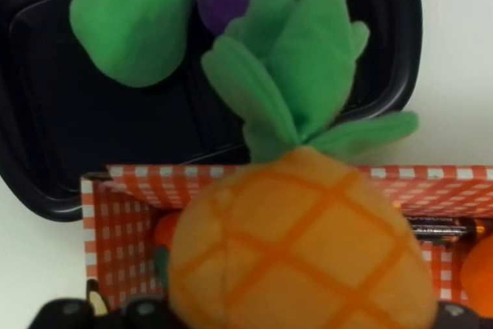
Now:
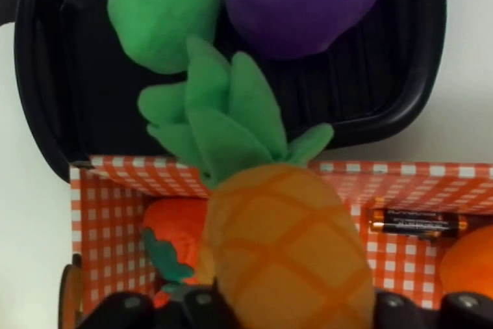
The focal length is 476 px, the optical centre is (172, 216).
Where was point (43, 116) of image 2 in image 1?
[7, 149]
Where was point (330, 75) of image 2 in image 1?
hidden
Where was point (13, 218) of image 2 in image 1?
out of view
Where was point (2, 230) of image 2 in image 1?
out of view
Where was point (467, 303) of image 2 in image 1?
on the gripper
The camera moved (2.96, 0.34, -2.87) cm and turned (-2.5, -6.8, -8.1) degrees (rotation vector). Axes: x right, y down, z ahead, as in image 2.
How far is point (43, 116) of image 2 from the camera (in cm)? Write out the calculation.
Same point in image 1: (7, 149)
Lens distortion: small
Without the rotation = (7, 149) rotated by (2.5, 6.8, 8.1) degrees = (79, 112)
Parallax in x = 79 - 43 = 36 px
Pixels from centre = 79 - 172 = -93 px
Depth = (focal length × move right - pixels from centre × move ahead) / parallax = (476 × 2.96 - (-93) × (-2.87)) / 36 = (1408.96 - 266.91) / 36 = 1142.05 / 36 = 31.7 cm
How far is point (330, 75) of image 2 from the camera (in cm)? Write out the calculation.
Same point in image 1: hidden, so can't triangulate
Depth ≈ 29.5 cm
